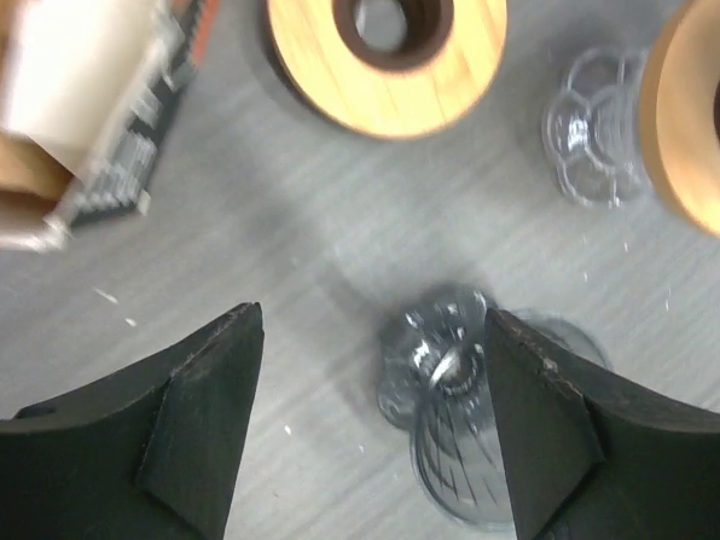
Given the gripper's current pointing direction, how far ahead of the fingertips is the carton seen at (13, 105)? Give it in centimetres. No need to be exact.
3 cm

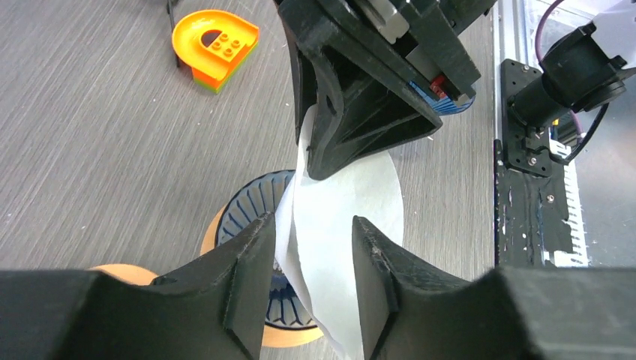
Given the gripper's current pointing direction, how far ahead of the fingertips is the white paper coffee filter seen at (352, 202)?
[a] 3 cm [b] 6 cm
[a]

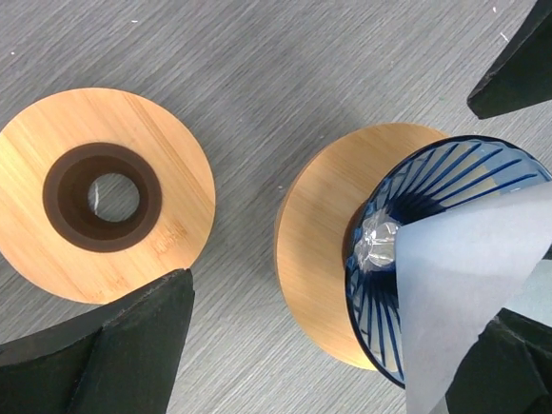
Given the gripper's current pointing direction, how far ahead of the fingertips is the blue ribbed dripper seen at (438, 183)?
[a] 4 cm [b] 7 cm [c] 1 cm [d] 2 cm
[a]

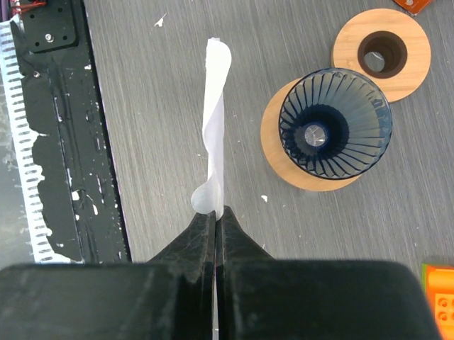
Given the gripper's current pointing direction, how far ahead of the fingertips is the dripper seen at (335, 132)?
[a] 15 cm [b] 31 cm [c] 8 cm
[a]

